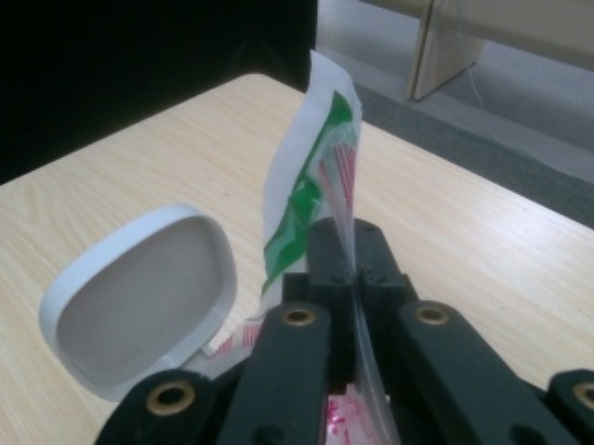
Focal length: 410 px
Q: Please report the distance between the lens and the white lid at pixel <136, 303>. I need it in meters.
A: 0.153 meters
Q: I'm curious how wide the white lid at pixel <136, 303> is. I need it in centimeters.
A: 7.4 centimeters
